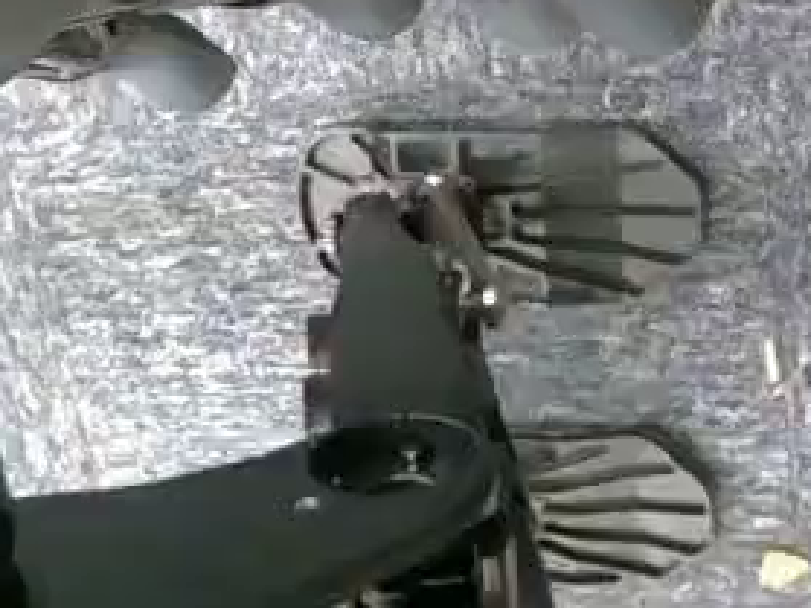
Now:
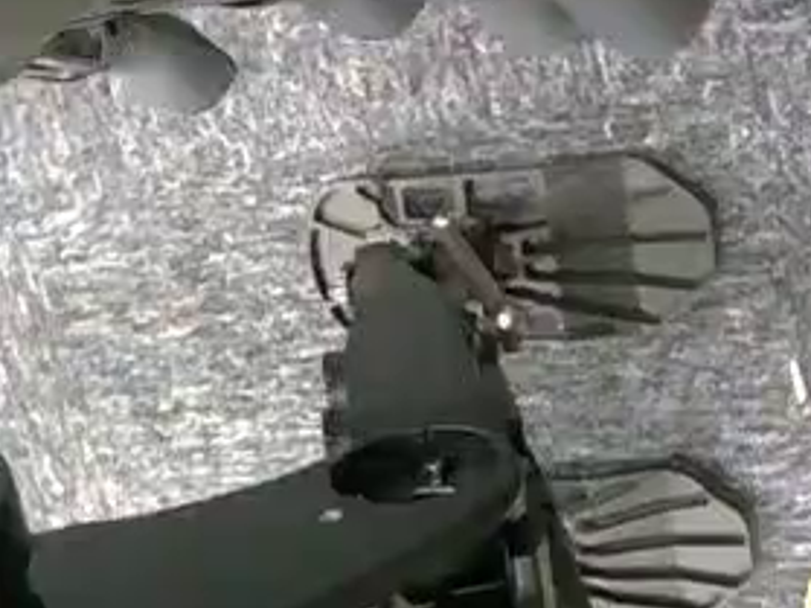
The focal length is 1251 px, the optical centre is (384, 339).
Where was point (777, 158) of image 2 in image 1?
[772, 142]
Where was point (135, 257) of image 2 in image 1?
[124, 183]
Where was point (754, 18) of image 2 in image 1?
[761, 0]
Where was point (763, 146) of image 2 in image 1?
[758, 129]
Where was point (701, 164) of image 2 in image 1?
[697, 141]
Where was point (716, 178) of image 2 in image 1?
[710, 157]
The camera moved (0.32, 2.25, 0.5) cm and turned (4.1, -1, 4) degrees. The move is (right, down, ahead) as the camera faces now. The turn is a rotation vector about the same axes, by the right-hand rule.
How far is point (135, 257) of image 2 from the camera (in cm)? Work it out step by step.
Same point in image 1: (124, 183)
Lens distortion: small
With the camera's turn undone = (124, 183) rotated by (-4.1, 1, -4) degrees = (141, 291)
Shift in y = 291 - 257 = 34 px
Pixels from centre = 291 - 339 = -48 px
Depth = (focal length × move down - pixels from centre × move ahead) / shift = (1251 × 2.25 - (-48) × 0.5) / 34 = (2814.75 - (-24)) / 34 = 2838.75 / 34 = 83.5 cm
